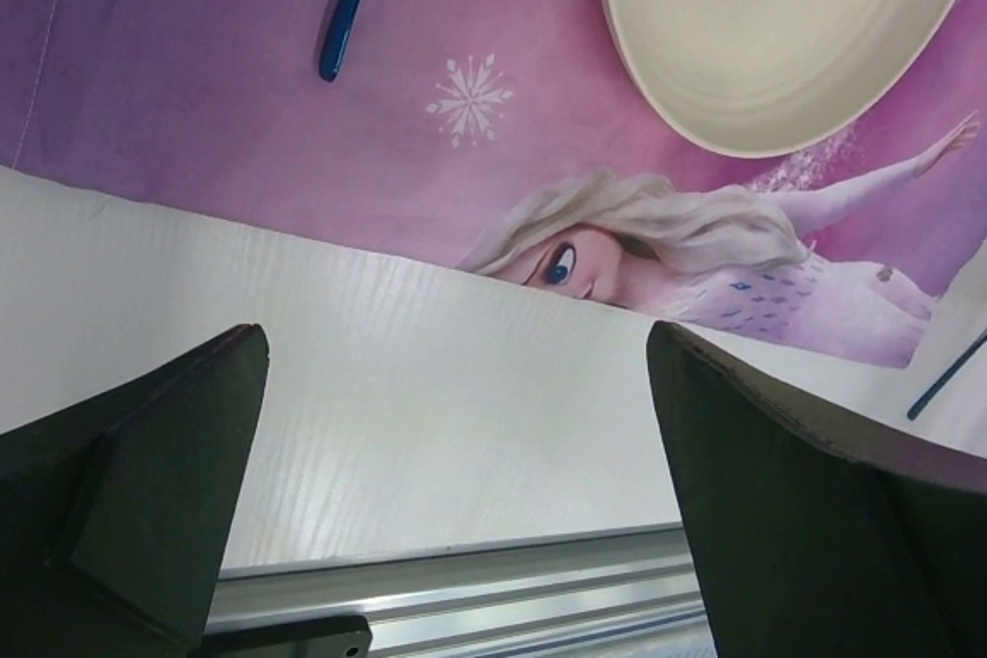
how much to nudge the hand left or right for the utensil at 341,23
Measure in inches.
About 1.5 inches to the left.
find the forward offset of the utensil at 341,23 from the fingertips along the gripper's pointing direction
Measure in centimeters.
11.2 centimeters from the fingertips.
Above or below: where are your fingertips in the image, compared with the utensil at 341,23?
In the image, the fingertips are below the utensil at 341,23.
